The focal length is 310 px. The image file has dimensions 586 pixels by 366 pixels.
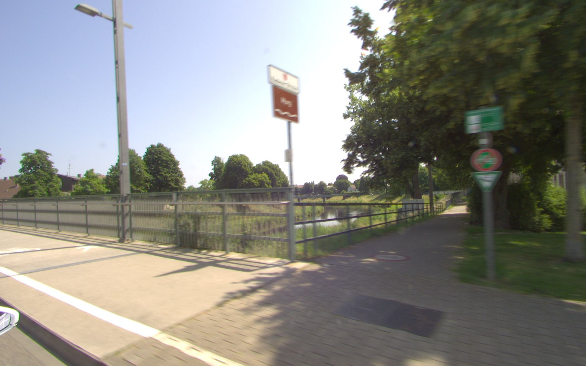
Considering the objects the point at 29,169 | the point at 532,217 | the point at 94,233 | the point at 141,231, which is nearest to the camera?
the point at 141,231

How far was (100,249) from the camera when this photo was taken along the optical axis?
760cm

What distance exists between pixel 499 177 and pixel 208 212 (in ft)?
17.3

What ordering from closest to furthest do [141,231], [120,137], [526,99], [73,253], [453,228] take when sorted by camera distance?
[526,99] → [73,253] → [141,231] → [120,137] → [453,228]

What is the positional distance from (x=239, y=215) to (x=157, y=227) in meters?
2.95

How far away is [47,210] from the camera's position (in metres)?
12.4

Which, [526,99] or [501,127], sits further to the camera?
[526,99]

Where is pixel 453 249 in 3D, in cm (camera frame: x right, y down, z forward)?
(359, 143, 689)

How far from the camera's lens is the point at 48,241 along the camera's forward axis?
369 inches

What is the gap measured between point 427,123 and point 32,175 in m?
71.9

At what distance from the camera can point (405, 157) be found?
12811 millimetres

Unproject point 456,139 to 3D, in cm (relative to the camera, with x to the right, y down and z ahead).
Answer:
(690, -175, 1318)

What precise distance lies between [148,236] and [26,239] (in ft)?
17.6

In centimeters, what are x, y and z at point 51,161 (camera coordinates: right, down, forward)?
(-4831, -405, 6270)

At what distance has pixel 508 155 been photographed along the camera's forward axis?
10.9m

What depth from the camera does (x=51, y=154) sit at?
62900mm

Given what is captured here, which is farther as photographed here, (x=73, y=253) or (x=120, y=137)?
(x=120, y=137)

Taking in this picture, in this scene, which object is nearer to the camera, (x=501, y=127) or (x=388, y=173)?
(x=501, y=127)

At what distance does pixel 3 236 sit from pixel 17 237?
1008 millimetres

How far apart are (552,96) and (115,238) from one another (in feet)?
35.5

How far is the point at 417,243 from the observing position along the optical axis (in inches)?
312

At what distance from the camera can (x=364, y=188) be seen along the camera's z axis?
14774 mm

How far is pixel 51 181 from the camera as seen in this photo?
62.5 meters
